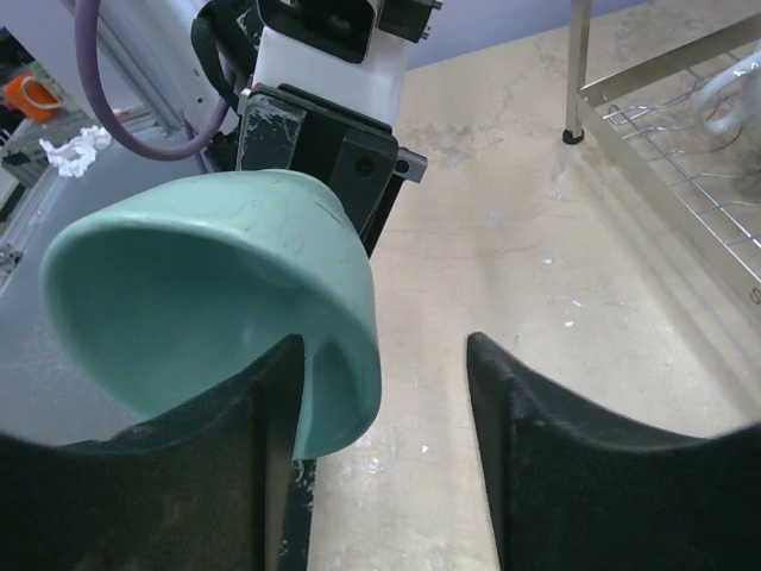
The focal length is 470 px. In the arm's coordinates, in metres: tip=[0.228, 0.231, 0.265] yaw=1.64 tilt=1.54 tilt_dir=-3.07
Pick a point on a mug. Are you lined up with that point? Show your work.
Mug: at (170, 288)
Spot straight below the gripper: (384, 341)
Error right in the picture ≈ -0.058 m
Error up in the picture ≈ 0.010 m
Picture right, in the arm's axes = (cos(yaw), sin(yaw)) = (cos(1.64), sin(1.64)) = (-0.069, 0.998)
Picture up, in the arm's axes = (-sin(yaw), cos(yaw)) = (-0.998, -0.069)
Move = error right · picture right + error up · picture up = -0.058 · (-0.069, 0.998) + 0.010 · (-0.998, -0.069) = (-0.006, -0.059) m
New position = tip + move = (0.228, 0.231) + (-0.006, -0.059) = (0.222, 0.172) m
Distance to move = √((-0.006)² + (-0.059)²) = 0.059 m
Lined up (within 0.02 m)? 0.059 ≥ 0.02, so no
